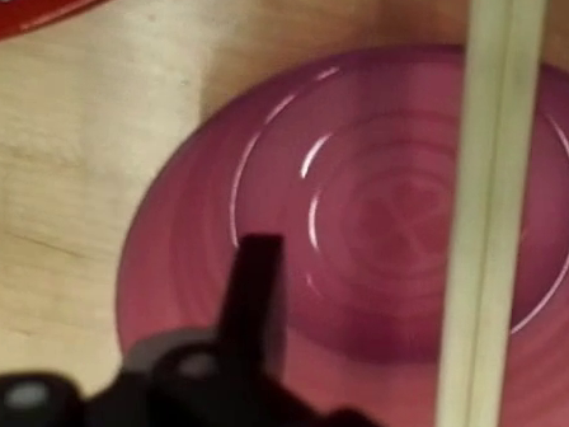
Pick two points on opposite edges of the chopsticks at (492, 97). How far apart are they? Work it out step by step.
Physical span ~ 1.2 cm
Edge pixels: (462, 95), (533, 102)
Span in pixels = sqrt((533 - 462)**2 + (102 - 95)**2) = 71 px
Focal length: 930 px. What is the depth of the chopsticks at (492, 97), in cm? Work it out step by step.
Depth = focal length * physical span / span in pixels = 930 * 1.2 / 71 = 15.7 cm
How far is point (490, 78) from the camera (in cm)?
15.5
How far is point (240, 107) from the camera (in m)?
0.210
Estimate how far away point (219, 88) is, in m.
0.211
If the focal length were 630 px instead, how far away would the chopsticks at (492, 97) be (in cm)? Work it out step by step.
Depth = focal length * physical span / span in pixels = 630 * 1.2 / 71 = 10.6 cm
